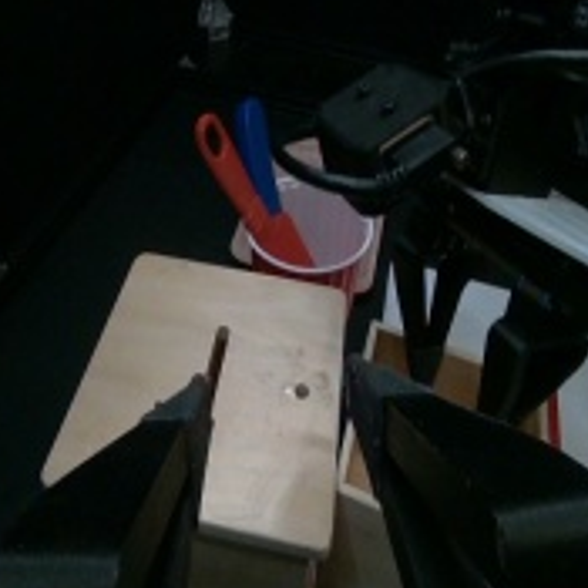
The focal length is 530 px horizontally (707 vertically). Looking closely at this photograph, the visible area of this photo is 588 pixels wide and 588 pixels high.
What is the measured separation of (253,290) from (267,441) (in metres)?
0.088

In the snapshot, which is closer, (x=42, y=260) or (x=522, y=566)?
(x=522, y=566)

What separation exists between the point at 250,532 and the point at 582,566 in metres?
0.183

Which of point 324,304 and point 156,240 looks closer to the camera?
point 324,304

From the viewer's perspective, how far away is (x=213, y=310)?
0.319m

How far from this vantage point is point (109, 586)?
68 millimetres

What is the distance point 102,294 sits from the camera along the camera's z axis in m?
0.465

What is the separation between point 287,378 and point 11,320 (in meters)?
0.280

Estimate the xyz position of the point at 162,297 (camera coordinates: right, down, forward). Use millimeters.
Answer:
(-81, 2, 323)

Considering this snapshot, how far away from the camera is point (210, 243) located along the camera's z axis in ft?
1.685

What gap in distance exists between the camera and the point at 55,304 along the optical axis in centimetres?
45.3

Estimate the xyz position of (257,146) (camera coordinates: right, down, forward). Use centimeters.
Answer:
(-2.7, -8.0, 38.3)

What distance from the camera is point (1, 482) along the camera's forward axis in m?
0.351

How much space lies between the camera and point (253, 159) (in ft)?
1.248

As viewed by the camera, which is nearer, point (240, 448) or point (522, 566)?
point (522, 566)

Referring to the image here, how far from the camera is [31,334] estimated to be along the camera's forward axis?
431mm

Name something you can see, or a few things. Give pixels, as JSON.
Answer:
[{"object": "red utensil", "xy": [236, 169]}]

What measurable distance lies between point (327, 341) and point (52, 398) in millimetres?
225
